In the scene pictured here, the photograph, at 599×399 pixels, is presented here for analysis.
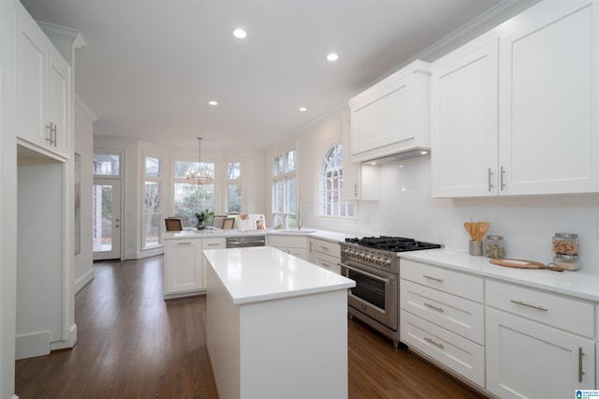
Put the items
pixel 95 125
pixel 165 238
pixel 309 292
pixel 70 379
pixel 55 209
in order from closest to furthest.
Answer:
pixel 309 292 → pixel 70 379 → pixel 55 209 → pixel 165 238 → pixel 95 125

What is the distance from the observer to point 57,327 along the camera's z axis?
2.66 metres

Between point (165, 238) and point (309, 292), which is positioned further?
point (165, 238)

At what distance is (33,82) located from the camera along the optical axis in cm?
199

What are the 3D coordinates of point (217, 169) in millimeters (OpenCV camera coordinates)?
(-2400, -891, 8500)

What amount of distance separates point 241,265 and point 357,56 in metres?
2.44

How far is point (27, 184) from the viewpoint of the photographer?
254cm

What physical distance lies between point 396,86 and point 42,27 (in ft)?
10.7

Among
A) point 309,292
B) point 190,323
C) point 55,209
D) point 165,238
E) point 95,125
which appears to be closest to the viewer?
point 309,292

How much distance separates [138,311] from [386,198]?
339 centimetres

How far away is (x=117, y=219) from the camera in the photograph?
22.5ft

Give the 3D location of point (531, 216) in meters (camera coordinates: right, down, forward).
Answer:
(1.73, 0.13, 2.16)

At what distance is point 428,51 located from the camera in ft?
9.57

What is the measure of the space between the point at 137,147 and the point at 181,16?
5407 mm

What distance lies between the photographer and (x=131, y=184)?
6.91 meters

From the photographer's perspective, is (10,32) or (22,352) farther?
(22,352)

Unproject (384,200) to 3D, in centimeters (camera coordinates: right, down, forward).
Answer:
(107, 2, 366)

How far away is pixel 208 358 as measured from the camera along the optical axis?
8.38 feet

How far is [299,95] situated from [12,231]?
340 cm

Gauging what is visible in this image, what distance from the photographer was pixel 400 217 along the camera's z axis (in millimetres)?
3418

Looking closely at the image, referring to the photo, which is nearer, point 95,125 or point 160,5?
point 160,5

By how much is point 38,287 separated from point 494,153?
155 inches

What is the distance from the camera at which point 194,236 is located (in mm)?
4113
